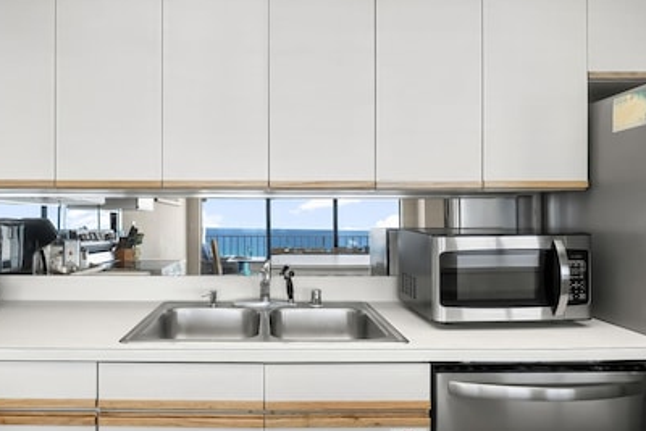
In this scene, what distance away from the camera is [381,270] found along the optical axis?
239 centimetres

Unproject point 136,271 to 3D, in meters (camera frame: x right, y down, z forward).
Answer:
(-0.84, 0.25, 2.28)

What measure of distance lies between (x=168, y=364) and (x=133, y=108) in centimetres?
101

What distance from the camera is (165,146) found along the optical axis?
6.63 feet

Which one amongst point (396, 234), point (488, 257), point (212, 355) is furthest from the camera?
point (396, 234)

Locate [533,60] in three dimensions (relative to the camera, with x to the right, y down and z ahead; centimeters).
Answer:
(82, -61, 219)

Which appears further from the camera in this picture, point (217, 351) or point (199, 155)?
point (199, 155)

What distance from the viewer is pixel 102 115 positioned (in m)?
2.00

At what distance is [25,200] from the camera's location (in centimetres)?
221

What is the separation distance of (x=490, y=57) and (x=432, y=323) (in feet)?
3.51

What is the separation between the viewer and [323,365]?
5.43 ft

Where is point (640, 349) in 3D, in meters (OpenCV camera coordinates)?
(0.98, 0.42, 1.77)

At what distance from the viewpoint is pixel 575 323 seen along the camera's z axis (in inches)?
82.7

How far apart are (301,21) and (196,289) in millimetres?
1211

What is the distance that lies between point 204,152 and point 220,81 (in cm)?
29

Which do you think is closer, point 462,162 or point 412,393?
point 412,393

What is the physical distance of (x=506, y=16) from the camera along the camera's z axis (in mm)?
2186

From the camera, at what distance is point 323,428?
5.38ft

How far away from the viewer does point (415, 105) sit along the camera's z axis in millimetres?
2135

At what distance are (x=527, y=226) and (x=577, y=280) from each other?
2.02ft

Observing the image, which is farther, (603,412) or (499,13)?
(499,13)

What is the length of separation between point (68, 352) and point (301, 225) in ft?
3.71

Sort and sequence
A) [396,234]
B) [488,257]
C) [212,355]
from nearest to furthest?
[212,355]
[488,257]
[396,234]
